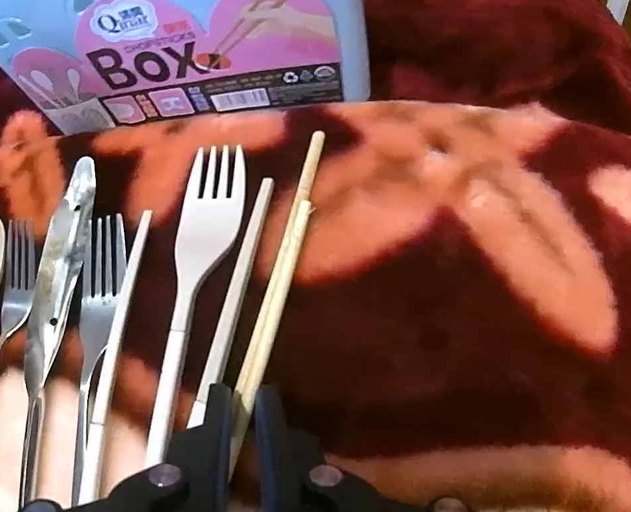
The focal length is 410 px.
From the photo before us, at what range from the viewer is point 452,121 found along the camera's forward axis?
162mm

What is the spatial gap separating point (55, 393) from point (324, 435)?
0.109 m

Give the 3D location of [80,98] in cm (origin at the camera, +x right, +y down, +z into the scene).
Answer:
(-11.8, -8.6, 17.7)

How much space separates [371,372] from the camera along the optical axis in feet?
0.410

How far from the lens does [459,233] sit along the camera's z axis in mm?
141

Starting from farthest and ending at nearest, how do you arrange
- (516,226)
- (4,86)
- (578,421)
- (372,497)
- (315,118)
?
1. (4,86)
2. (315,118)
3. (516,226)
4. (578,421)
5. (372,497)

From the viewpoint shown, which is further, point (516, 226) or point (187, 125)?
point (187, 125)

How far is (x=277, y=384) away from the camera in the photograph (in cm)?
12.7

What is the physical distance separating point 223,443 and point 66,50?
6.95 inches

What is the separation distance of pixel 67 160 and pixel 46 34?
0.247 ft

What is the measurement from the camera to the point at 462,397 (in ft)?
0.386

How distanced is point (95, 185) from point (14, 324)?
0.079m

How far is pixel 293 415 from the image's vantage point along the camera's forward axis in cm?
12.2

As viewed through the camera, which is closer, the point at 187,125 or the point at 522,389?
the point at 522,389

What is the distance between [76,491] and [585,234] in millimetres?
217

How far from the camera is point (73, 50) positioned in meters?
0.145

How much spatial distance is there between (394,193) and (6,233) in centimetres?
19.3

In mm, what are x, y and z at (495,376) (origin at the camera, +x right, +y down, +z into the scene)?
(59, 36, 119)

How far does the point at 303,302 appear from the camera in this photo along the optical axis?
0.138 metres

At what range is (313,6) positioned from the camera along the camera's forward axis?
135 mm

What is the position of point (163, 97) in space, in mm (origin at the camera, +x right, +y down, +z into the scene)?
(-70, -79, 178)

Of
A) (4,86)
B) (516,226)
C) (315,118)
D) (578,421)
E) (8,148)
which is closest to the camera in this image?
(578,421)

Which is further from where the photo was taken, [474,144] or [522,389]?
[474,144]
